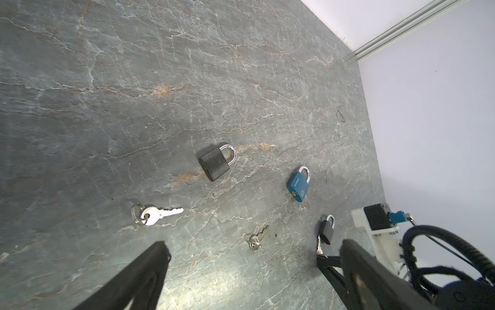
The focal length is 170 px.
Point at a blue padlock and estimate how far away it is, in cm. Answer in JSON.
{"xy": [298, 185], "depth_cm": 30.0}
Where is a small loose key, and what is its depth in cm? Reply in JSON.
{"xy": [257, 239], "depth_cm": 24.5}
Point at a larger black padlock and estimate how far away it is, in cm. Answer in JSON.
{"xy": [215, 162], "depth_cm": 21.6}
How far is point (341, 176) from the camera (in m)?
0.43
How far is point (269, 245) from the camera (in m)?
0.26
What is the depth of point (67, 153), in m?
0.15
